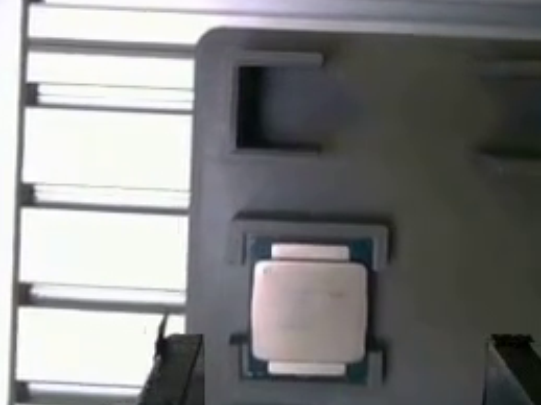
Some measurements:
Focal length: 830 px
What's the distance to the spot at pixel (496, 134) from the camera position? Give it in cm. Tell me briefly. The spot at pixel (496, 134) sits about 31.2 centimetres away.
How far from the camera would you say the spot at pixel (151, 76) is? Give it in cm. Tell me briefly. Roughly 31.9 centimetres.
What distance is the spot at pixel (84, 349) from the camera at? Give it in cm. Tell me briefly. Approximately 33.7 centimetres.
The spot at pixel (496, 134) and the spot at pixel (84, 349): distance? Give it in cm. Tell me briefly. About 18.2 centimetres.
If you stretched a string from the spot at pixel (377, 243) straight to the spot at pixel (145, 191), how long would it be? Give it in cm. Tell me briefly. 9.3 centimetres
need distance the spot at pixel (113, 46) to the spot at pixel (287, 5)
Give it in cm. Tell me briefly. I get 7.0 centimetres.
